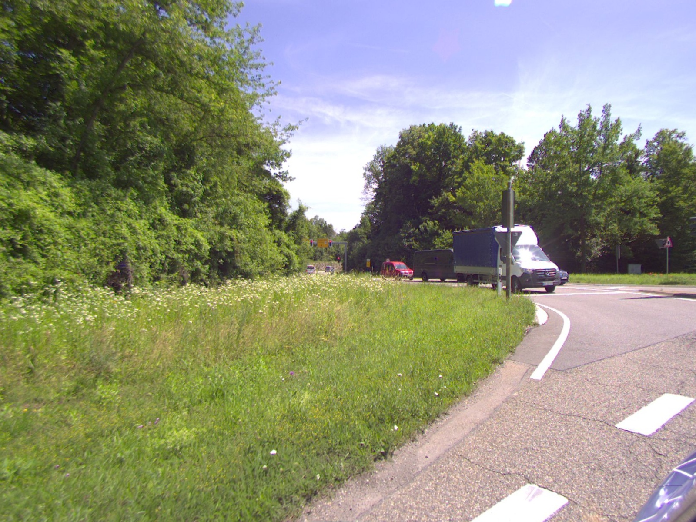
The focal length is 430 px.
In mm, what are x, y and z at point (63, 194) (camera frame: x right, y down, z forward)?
(-6756, -1517, 10099)

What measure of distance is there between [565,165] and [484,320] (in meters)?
40.9

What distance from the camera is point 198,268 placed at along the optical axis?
1452 cm

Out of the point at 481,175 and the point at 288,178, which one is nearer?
the point at 288,178

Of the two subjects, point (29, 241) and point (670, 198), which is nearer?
point (29, 241)

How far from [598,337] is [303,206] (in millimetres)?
24439

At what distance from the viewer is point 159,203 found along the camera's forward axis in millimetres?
13135

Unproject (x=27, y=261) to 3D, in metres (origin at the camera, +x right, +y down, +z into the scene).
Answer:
(-6.43, 0.01, 8.54)

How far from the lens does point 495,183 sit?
4938cm

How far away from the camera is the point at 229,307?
8.53 m

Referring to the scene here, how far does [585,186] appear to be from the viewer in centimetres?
4051

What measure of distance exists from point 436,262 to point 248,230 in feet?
64.3

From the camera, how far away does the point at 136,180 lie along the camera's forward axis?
40.8ft

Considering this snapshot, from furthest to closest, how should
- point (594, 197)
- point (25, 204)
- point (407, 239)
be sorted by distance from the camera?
point (407, 239)
point (594, 197)
point (25, 204)

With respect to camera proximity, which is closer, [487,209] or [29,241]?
[29,241]

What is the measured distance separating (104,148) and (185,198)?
3.50 m

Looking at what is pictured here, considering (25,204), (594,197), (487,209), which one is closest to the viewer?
(25,204)

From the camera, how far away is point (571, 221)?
42.2 meters

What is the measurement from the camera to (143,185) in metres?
12.5

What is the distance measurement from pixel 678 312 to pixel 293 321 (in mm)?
10438

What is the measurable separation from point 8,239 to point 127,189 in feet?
14.0

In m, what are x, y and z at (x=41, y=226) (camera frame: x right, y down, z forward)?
(-6.49, -0.70, 9.02)

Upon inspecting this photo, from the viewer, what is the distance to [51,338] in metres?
6.12
